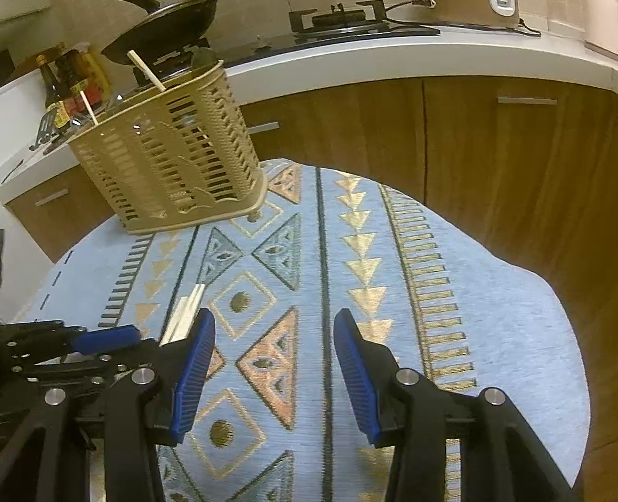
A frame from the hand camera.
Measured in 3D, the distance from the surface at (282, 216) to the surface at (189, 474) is 23 cm.
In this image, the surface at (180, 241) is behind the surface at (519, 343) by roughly 15 cm.
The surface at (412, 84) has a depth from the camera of 40 cm.
